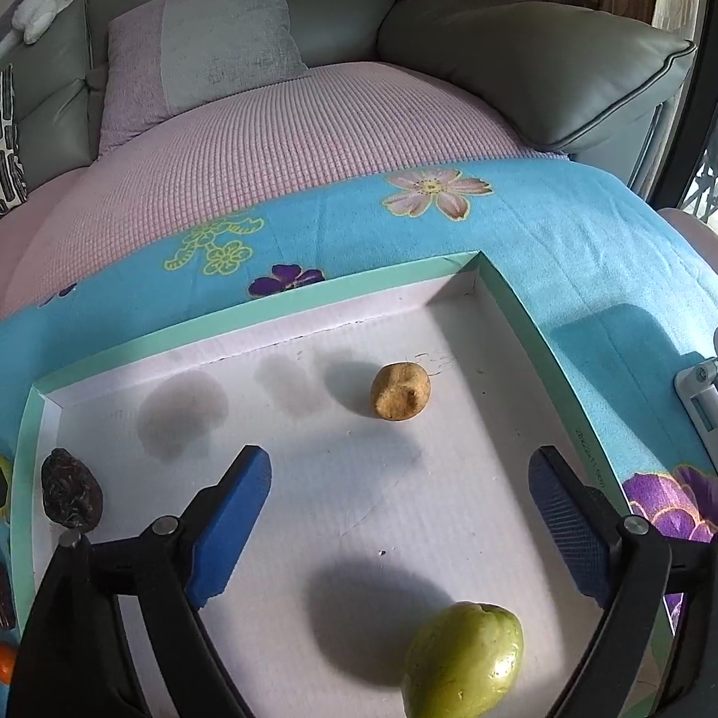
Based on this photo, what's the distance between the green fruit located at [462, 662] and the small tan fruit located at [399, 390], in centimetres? 10.7
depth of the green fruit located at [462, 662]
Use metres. 0.078
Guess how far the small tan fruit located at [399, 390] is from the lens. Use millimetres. 152
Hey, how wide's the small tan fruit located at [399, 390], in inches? 1.0
